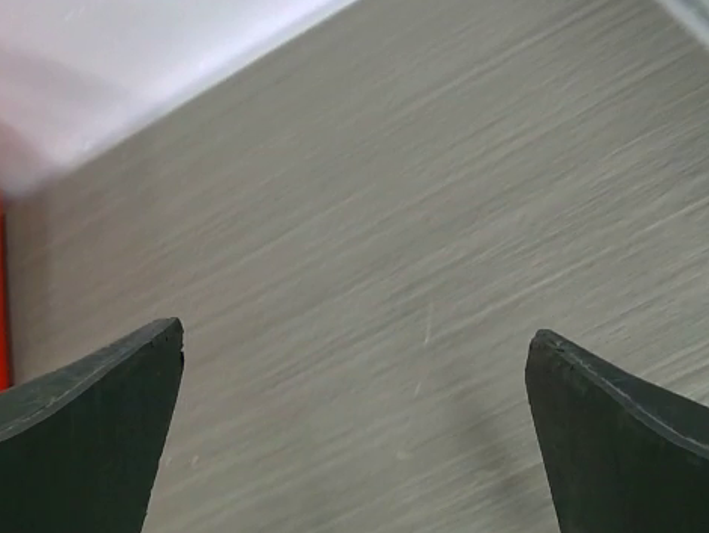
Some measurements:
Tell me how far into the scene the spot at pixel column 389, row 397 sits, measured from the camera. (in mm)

355 millimeters

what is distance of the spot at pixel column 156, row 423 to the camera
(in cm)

13.3 centimeters

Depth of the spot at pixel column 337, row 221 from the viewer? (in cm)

42.8 centimeters

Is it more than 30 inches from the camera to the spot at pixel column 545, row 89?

no

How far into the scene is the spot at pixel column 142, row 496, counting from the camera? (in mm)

126 millimeters

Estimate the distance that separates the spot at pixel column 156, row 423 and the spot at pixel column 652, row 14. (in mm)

424 millimeters

